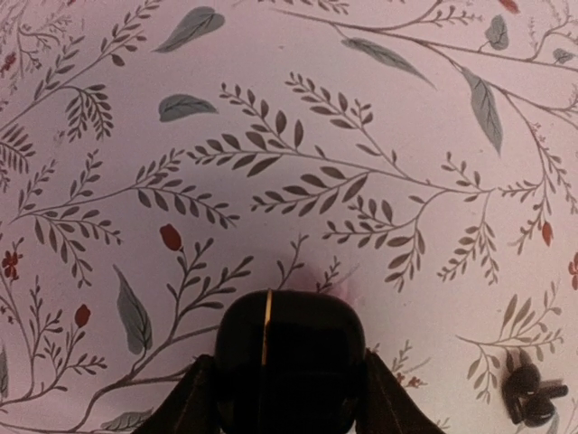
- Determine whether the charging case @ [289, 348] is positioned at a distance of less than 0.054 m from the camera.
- no
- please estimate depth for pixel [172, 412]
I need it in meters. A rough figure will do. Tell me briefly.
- That's 0.06 m.
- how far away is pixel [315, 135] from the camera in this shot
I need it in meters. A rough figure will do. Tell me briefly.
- Estimated at 0.11 m.
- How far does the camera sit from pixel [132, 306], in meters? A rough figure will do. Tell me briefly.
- Pixel [132, 306] sits about 0.10 m away.
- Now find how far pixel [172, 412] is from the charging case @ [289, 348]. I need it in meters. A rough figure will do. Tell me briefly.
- About 0.04 m.
